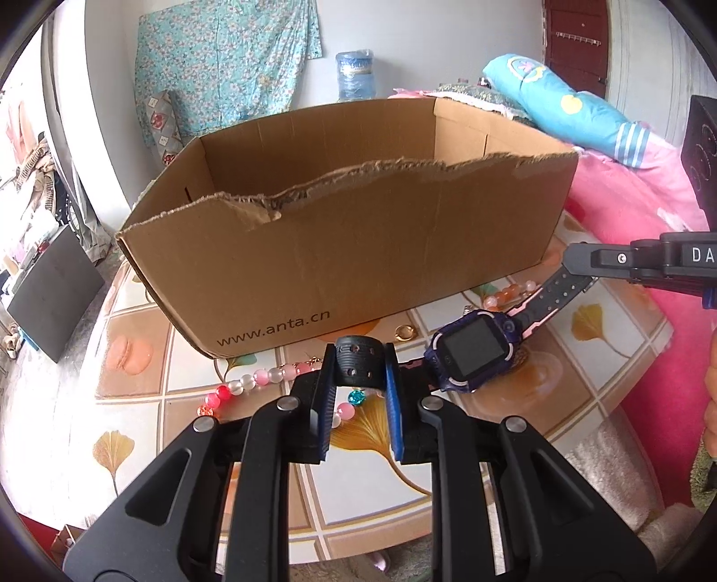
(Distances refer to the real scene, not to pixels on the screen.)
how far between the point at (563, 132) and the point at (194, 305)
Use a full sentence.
Taking depth into account, the point at (563, 132) and the point at (194, 305) are 79.7 centimeters apart.
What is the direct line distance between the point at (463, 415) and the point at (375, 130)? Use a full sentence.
The estimated distance from the point at (375, 130) to the point at (463, 415) is 32.7 centimeters.
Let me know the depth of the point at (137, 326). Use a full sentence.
The z-distance from the camera to the point at (137, 326) is 19.2 centimeters.
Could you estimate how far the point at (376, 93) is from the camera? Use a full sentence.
Relative to the camera, the point at (376, 93) sits at a depth of 172.0 centimeters.
